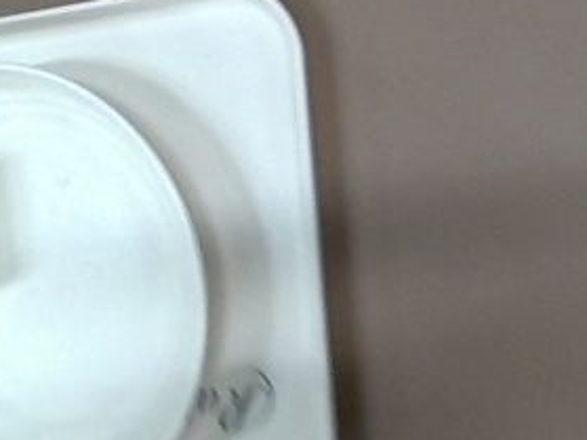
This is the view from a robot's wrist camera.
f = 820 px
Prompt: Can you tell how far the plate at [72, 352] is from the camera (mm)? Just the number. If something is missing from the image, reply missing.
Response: 368

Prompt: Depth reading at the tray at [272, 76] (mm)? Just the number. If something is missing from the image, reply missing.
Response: 320

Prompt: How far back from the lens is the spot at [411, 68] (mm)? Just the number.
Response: 305

